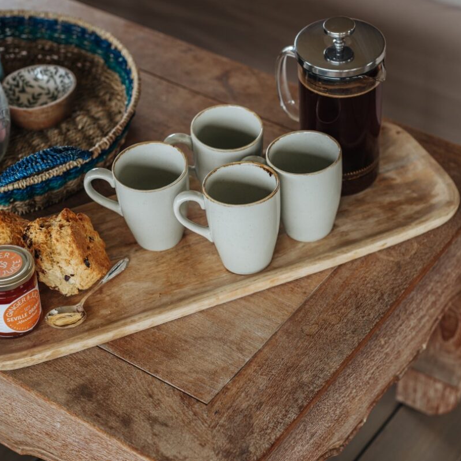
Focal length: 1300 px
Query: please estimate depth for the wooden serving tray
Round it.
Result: 4ft
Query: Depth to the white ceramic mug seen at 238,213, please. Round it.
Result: 4ft
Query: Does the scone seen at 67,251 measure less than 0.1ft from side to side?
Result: no
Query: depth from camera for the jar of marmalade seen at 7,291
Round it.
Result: 4ft
